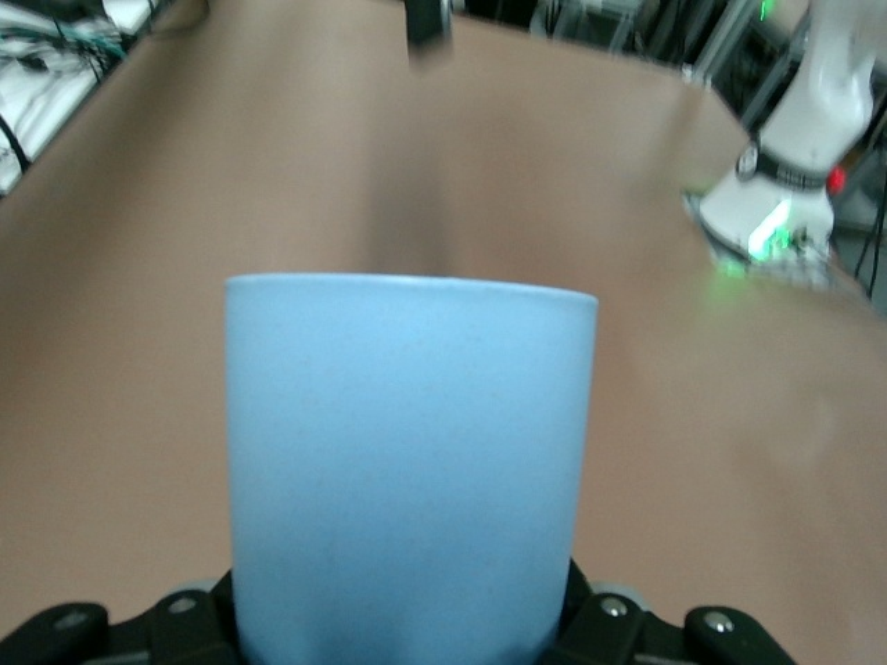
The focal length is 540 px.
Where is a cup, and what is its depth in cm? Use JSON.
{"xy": [412, 457], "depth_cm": 9.1}
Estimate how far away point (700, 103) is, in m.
1.273
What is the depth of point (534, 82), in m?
1.123
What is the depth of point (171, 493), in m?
0.435
